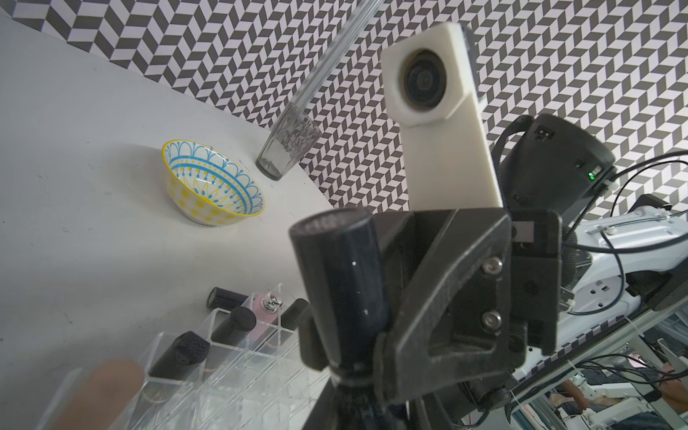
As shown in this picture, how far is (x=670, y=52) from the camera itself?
49.7cm

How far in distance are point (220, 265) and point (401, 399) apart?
306 mm

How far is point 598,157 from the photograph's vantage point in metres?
0.150

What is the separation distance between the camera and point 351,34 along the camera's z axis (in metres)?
0.754

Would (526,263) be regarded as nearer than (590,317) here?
Yes

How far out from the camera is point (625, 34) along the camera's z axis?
525 millimetres

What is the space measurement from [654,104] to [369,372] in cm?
84.1

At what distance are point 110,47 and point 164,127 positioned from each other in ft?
0.478

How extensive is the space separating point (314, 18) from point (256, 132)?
1.005ft

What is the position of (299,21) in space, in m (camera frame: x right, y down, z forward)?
(-0.101, -0.432, 0.659)

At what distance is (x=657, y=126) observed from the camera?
1.653 feet

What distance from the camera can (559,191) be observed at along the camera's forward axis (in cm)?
15.9

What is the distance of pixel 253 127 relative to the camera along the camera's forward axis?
757 millimetres

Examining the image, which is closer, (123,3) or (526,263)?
(526,263)

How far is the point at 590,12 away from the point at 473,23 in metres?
0.240

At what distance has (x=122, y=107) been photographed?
1.343 feet

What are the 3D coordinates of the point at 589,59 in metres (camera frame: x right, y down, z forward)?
(0.554, -0.330, 0.549)

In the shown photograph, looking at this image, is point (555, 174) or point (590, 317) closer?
point (555, 174)

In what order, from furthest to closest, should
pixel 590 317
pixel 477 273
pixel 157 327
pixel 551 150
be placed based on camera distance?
pixel 590 317 → pixel 157 327 → pixel 551 150 → pixel 477 273

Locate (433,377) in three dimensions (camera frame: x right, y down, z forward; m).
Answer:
(0.027, 0.046, 0.072)

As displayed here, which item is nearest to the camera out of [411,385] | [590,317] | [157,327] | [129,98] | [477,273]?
[411,385]

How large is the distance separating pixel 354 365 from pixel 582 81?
800mm

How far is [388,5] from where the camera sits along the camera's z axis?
2.347 feet
